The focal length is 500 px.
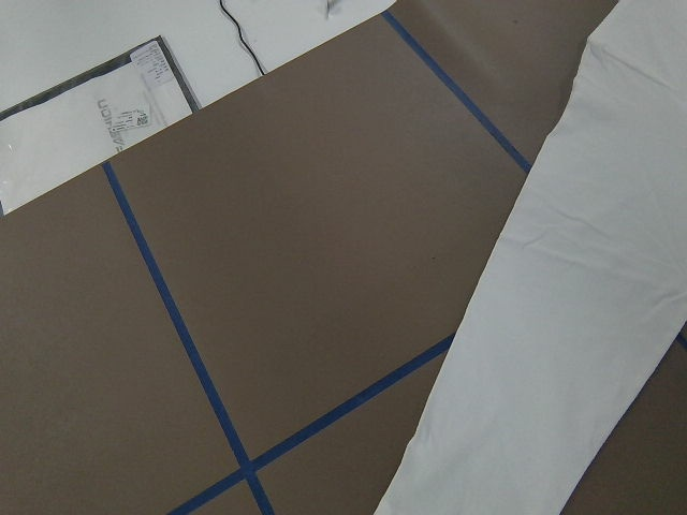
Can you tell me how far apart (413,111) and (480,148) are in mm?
91

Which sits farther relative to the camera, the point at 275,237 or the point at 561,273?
the point at 275,237

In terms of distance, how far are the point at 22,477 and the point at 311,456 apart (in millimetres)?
279

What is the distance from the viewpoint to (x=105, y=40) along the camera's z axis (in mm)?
826

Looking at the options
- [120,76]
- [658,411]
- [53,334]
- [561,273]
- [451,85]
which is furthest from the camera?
[120,76]

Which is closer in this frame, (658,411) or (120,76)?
(658,411)

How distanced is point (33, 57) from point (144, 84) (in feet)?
0.73

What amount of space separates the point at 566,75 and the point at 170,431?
0.58 m

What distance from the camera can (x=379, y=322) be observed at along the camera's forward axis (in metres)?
0.49

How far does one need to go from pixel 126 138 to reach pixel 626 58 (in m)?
0.68

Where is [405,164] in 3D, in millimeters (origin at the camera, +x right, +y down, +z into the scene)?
(68, -107, 557)

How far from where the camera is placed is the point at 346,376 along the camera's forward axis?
1.563ft

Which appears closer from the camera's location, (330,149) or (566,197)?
(566,197)

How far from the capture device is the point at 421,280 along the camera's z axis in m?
0.50

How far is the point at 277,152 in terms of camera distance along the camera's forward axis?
583mm

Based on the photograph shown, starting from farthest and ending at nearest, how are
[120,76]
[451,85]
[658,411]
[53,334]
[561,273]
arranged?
[120,76]
[451,85]
[53,334]
[561,273]
[658,411]

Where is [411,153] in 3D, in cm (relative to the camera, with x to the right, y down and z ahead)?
(7.6, -12.0, 56.2)

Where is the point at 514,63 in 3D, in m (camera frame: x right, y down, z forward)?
(0.203, -0.234, 0.594)

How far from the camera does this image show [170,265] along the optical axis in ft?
1.77

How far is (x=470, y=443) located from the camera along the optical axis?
44.1 cm

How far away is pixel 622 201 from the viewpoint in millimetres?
512

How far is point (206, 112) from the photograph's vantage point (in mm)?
617

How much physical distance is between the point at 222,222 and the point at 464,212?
0.863 feet
